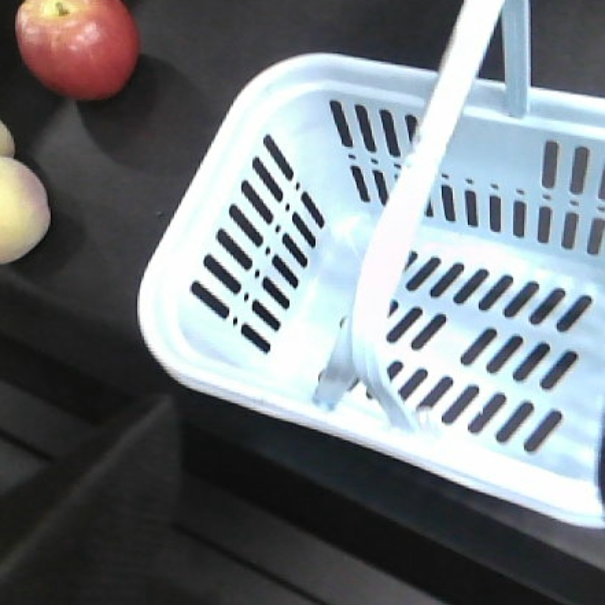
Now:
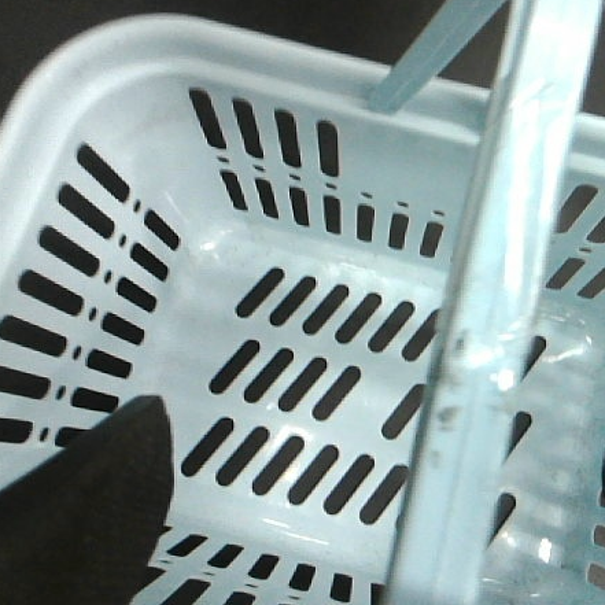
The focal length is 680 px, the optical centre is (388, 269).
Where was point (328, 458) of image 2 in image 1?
[420, 377]
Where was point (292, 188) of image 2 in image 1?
[396, 176]
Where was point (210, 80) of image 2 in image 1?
[341, 93]
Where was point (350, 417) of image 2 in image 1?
[437, 349]
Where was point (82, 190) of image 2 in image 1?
[266, 163]
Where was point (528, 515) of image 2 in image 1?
[572, 427]
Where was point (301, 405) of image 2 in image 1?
[402, 339]
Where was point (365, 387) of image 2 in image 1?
[449, 328]
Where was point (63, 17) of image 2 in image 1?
hidden
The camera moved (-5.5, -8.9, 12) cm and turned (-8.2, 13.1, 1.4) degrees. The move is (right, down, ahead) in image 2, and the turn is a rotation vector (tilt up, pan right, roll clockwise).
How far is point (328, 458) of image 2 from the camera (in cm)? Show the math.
Match in image 1: (420, 377)
Lens distortion: small
Corrected for the turn = (420, 377) rotated by (8.2, -13.1, -1.4) degrees = (265, 280)
Parallax in y = 280 - 458 = -178 px
Pixels from centre = 280 - 269 = 11 px
Depth = (focal length * move down - pixels from centre * move ahead) / parallax = (680 * (-8.9) - 11 * 12) / (-178) = (-6052 - 132) / (-178) = -6184 / (-178) = 34.7 cm
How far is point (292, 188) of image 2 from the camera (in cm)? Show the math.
Match in image 1: (396, 176)
Lens distortion: small
Corrected for the turn = (396, 176) rotated by (8.2, -13.1, -1.4) degrees = (232, 72)
Parallax in y = 72 - 188 = -116 px
Pixels from centre = 72 - 269 = -197 px
Depth = (focal length * move down - pixels from centre * move ahead) / parallax = (680 * (-8.9) - (-197) * 12) / (-116) = (-6052 - (-2364)) / (-116) = -3688 / (-116) = 31.8 cm
